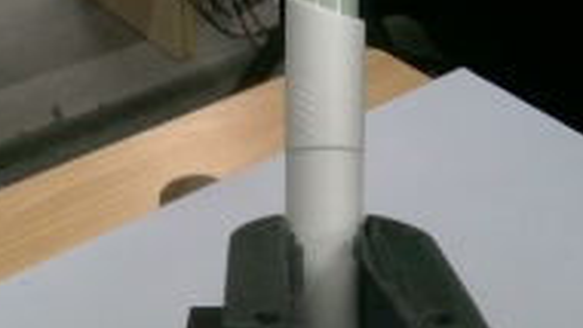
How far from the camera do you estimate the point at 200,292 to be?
35.6 cm

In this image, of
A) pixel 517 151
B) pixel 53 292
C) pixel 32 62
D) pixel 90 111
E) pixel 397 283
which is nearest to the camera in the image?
pixel 397 283

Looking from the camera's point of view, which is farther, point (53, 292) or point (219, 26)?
point (219, 26)

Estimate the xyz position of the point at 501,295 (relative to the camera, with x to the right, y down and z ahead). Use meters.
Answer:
(0.117, 0.074, 0.371)

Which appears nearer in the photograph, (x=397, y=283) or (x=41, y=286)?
(x=397, y=283)

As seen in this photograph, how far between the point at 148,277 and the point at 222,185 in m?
0.088

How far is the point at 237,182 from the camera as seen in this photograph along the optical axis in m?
0.429

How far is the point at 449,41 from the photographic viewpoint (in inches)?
54.11

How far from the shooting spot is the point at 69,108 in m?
1.557

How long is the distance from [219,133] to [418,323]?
0.435 meters

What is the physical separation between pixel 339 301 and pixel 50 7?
203.9 cm

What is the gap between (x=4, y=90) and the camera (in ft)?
5.231

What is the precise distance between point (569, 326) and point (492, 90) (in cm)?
23.2

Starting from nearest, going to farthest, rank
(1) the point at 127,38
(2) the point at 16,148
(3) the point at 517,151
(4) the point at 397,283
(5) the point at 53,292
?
(4) the point at 397,283 < (5) the point at 53,292 < (3) the point at 517,151 < (2) the point at 16,148 < (1) the point at 127,38

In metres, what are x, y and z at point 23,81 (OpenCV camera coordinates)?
(-0.663, -0.203, 1.632)

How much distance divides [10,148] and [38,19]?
601 mm

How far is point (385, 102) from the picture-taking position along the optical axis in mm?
550

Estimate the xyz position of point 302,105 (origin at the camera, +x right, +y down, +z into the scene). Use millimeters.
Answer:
(1, -8, 100)

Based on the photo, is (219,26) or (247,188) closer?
(247,188)

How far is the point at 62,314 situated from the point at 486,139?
31.4 centimetres

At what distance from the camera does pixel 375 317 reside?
87mm

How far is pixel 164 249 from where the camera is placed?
378mm

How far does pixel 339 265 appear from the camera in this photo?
94 millimetres
